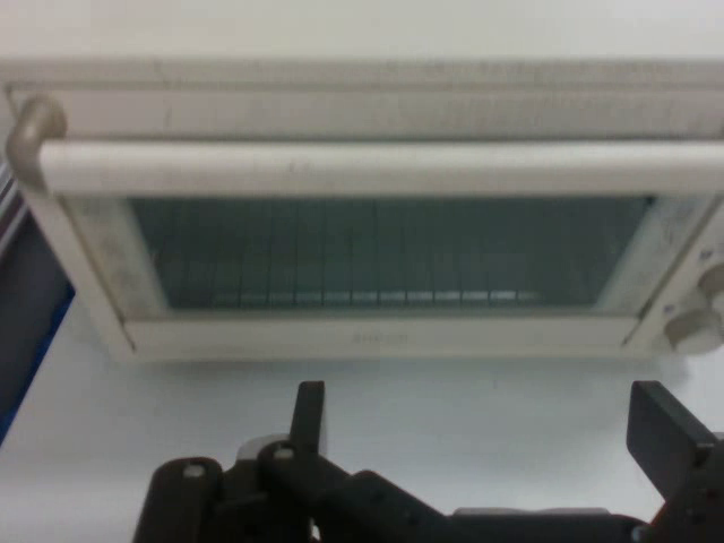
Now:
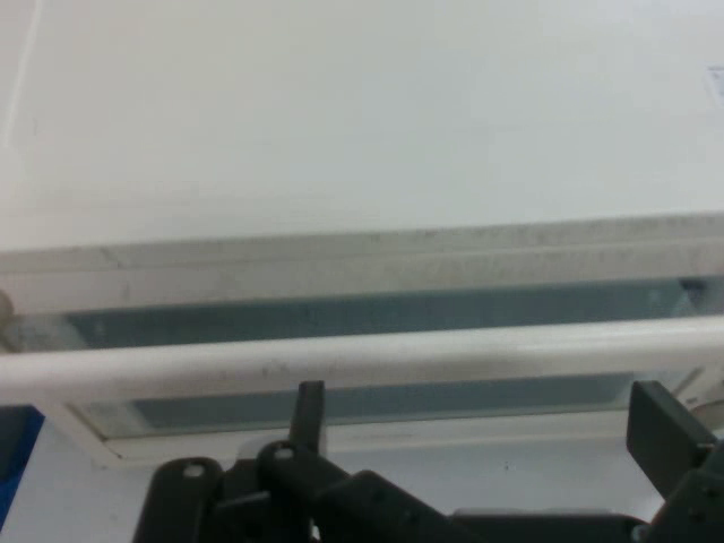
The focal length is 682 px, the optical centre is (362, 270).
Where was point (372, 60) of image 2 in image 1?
out of view
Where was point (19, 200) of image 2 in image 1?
[81, 27]
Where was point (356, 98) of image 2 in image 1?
out of view
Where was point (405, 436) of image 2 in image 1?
[403, 334]
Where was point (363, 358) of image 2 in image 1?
[379, 160]
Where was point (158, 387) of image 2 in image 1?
[198, 179]
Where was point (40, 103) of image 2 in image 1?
out of view
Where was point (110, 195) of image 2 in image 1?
[160, 26]
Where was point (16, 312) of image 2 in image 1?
[69, 132]
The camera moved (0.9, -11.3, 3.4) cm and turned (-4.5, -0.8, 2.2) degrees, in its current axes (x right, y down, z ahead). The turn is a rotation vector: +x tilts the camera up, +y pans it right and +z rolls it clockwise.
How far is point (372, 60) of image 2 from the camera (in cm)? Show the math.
Match in image 1: out of view, so can't triangulate
Depth ≈ 34.2 cm
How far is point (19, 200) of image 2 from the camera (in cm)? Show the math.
Match in image 1: (81, 27)
Lens distortion: small
Without the rotation = (81, 27) rotated by (4.5, 0.8, -2.2) degrees = (73, -22)
Shift in y = -22 - 200 = -222 px
Pixels from centre = -22 - 270 = -292 px
Depth = (focal length * move down - pixels from centre * move ahead) / shift = (682 * (-11.3) - (-292) * 3.4) / (-222) = (-7706.6 - (-992.8)) / (-222) = -6713.8 / (-222) = 30.2 cm
